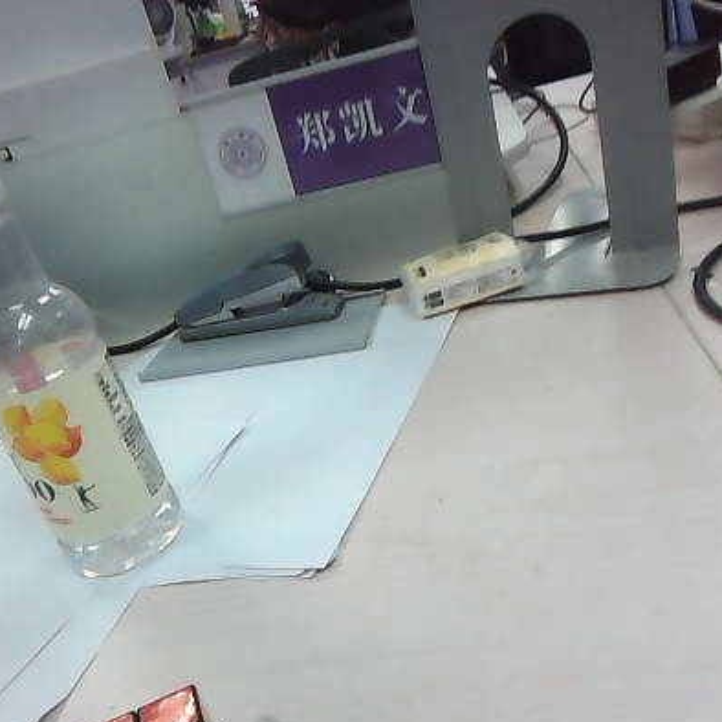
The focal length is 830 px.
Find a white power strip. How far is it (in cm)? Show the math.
Position in the image: (457, 275)
Opposite edges: (405, 293), (520, 255)
Apparent size = sqrt((520 - 405)^2 + (293 - 255)^2) = 121 px
True size ≈ 8.1 cm
Depth = focal length * true size / apparent size = 830 * 8.1 / 121 = 55.6 cm
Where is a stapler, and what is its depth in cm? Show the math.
Position in the image: (270, 294)
Opposite edges: (252, 263), (262, 328)
Apparent size = sqrt((262 - 252)^2 + (328 - 263)^2) = 66 px
True size ≈ 4.9 cm
Depth = focal length * true size / apparent size = 830 * 4.9 / 66 = 61.6 cm
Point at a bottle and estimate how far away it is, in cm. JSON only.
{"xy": [30, 343], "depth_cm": 36.5}
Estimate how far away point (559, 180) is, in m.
0.761
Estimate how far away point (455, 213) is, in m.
0.618
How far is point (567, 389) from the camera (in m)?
0.454
